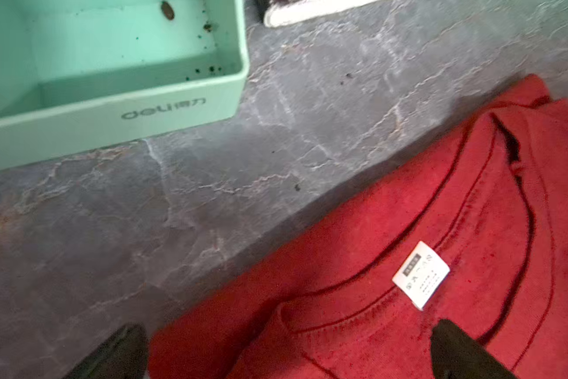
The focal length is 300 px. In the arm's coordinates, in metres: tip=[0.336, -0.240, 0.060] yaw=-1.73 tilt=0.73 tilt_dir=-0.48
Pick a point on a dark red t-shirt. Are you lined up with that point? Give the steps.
Dark red t-shirt: at (303, 350)
Going straight down, the gripper lands at: (263, 307)
Error right in the image ≈ 0.017 m
Error up in the image ≈ -0.017 m
Image right, in the arm's axes = (cos(yaw), sin(yaw)) = (cos(-1.73), sin(-1.73)) = (-0.159, -0.987)
Image up, in the arm's axes = (-sin(yaw), cos(yaw)) = (0.987, -0.159)
Move = error right × image right + error up × image up = 0.017 × (-0.159, -0.987) + (-0.017) × (0.987, -0.159) = (-0.019, -0.014) m
Target = tip + move = (0.336, -0.240) + (-0.019, -0.014) = (0.317, -0.254) m
Distance to move = √((-0.019)² + (-0.014)²) = 0.024 m
Lined up (within 0.02 m)? 0.024 ≥ 0.02, so no
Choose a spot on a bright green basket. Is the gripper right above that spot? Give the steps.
Bright green basket: at (31, 57)
Going straight down, the gripper lands at: (263, 307)
Error right in the image ≈ -0.103 m
Error up in the image ≈ 0.099 m
Image right, in the arm's axes = (cos(yaw), sin(yaw)) = (cos(-1.73), sin(-1.73)) = (-0.159, -0.987)
Image up, in the arm's axes = (-sin(yaw), cos(yaw)) = (0.987, -0.159)
Move = error right × image right + error up × image up = -0.103 × (-0.159, -0.987) + 0.099 × (0.987, -0.159) = (0.114, 0.086) m
Target = tip + move = (0.336, -0.240) + (0.114, 0.086) = (0.450, -0.154) m
Distance to move = √(0.114² + 0.086²) = 0.143 m
Lined up (within 0.02 m)? 0.143 ≥ 0.02, so no
